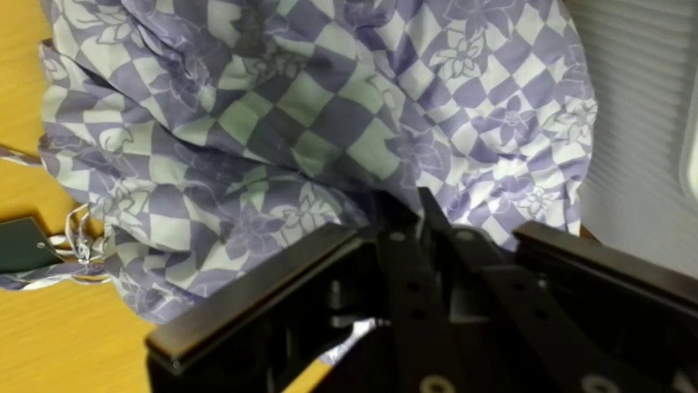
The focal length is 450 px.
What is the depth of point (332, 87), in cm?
16.2
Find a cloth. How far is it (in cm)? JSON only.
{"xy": [308, 104], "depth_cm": 16.3}
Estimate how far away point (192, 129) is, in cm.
17.8
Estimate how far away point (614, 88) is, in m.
0.217
